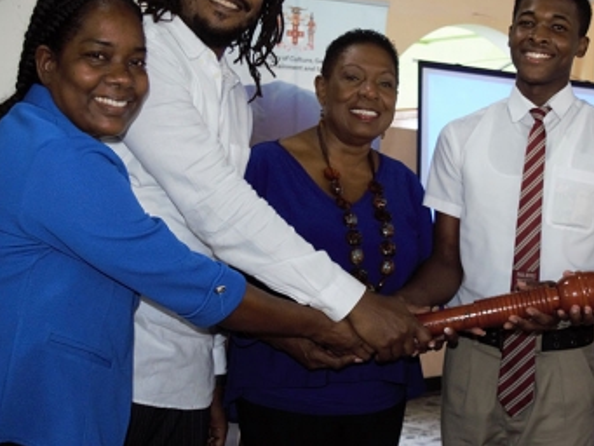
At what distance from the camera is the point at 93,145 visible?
1.53 meters

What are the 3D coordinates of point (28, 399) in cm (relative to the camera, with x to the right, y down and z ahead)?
(-42, 28, 146)

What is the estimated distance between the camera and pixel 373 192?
230cm

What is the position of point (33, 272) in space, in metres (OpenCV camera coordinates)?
(-0.41, 0.08, 1.47)

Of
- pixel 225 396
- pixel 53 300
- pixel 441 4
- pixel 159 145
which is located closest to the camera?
pixel 53 300

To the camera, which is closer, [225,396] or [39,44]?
[39,44]

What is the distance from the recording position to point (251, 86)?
166 inches

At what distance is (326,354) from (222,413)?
1.37ft

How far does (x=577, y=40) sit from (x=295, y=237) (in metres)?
0.95

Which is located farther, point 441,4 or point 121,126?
point 441,4

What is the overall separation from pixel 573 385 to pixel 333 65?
103 centimetres

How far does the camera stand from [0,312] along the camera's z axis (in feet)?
4.76

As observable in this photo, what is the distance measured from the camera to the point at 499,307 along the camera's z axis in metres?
2.09

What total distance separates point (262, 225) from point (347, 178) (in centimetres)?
45

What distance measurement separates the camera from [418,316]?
2180 mm

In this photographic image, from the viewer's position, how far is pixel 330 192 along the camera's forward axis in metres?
2.27

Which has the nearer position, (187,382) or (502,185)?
(187,382)

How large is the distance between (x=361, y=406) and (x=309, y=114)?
2463mm

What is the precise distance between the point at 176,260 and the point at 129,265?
0.10 m

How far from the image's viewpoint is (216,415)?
2343mm

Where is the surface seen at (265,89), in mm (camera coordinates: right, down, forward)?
(-144, -623, 4336)

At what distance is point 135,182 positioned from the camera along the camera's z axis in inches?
77.0

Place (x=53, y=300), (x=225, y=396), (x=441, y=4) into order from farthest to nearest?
(x=441, y=4) > (x=225, y=396) > (x=53, y=300)
